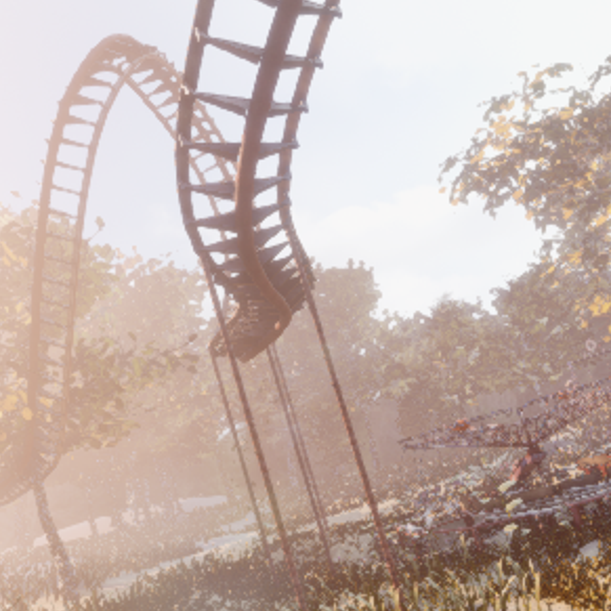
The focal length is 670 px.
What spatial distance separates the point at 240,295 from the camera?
63.5ft

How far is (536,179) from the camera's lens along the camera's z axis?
49122mm

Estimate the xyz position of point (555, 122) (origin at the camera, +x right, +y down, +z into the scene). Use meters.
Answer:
(16.98, -12.03, 47.54)

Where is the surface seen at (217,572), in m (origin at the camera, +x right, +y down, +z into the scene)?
(-3.29, 10.01, 23.93)

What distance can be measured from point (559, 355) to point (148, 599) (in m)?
65.2

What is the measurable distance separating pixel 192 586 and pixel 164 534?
47927 millimetres

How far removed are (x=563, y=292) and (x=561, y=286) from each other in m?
0.86

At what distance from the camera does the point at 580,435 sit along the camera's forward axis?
4970 centimetres

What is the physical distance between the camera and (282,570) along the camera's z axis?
25664 mm

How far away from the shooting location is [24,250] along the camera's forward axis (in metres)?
32.6

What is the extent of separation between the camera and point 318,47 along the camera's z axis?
1268cm

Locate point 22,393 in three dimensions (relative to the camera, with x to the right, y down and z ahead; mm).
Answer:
(-12467, 4044, 29292)

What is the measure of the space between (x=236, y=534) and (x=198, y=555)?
9.91 metres

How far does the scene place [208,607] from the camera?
69.6 feet

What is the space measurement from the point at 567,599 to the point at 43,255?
2212 cm

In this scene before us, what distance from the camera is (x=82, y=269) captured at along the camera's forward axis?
3341cm

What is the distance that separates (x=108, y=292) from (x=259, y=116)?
24610mm

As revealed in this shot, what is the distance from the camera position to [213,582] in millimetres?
23237
